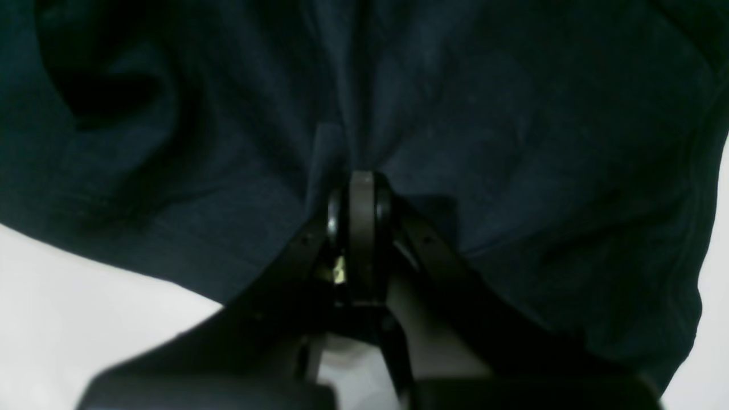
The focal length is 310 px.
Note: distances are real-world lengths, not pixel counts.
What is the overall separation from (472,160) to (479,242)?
3.8 cm

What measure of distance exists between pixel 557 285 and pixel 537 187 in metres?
0.048

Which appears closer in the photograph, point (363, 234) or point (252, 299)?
point (252, 299)

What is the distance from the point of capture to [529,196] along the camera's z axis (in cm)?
14.6

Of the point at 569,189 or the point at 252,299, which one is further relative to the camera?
the point at 569,189

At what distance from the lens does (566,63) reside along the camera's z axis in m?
0.143

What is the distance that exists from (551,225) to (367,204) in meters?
0.101

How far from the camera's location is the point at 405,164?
14.3cm

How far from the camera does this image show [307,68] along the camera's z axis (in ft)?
0.452

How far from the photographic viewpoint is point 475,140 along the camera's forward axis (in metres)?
0.146

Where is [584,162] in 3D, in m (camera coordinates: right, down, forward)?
(0.102, -0.020, 0.145)

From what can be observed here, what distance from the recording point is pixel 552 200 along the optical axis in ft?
0.477

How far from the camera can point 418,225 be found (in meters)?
0.088

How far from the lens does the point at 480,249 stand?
14.5cm

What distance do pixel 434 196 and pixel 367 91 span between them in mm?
56

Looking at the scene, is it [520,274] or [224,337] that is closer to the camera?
[224,337]

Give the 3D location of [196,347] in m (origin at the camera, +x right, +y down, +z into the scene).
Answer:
(-0.027, 0.023, 0.049)

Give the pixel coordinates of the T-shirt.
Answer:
(512, 114)
